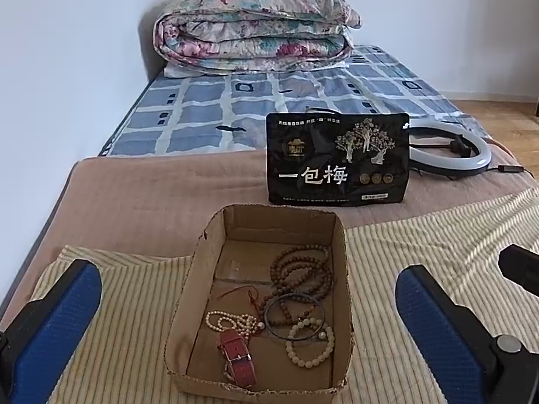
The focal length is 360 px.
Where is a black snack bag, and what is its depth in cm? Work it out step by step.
Position in the image: (336, 159)
Edges: (338, 112), (338, 206)
Apparent size = 206 - 112 = 94 px
True size ~ 15.2 cm
Depth = focal length * true size / apparent size = 360 * 15.2 / 94 = 58.2 cm
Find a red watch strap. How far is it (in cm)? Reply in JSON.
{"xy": [237, 358], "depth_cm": 29.6}
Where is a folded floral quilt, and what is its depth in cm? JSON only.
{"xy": [256, 26], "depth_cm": 120.5}
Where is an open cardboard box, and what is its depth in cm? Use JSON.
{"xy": [184, 314], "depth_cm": 35.8}
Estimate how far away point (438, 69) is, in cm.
176.3
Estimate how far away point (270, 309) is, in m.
0.406
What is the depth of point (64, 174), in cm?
65.2
